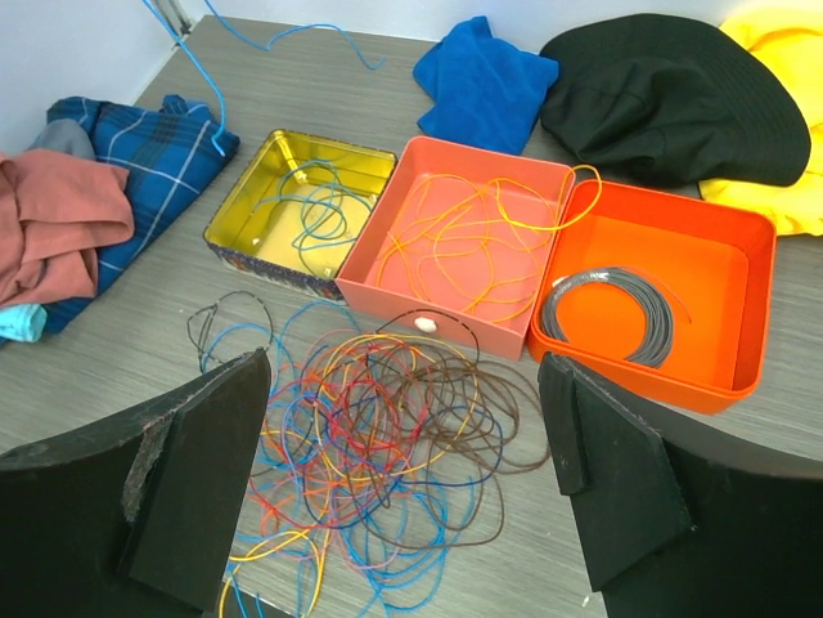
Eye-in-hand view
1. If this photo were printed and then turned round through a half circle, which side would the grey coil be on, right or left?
left
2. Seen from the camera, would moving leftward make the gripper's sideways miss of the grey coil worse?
yes
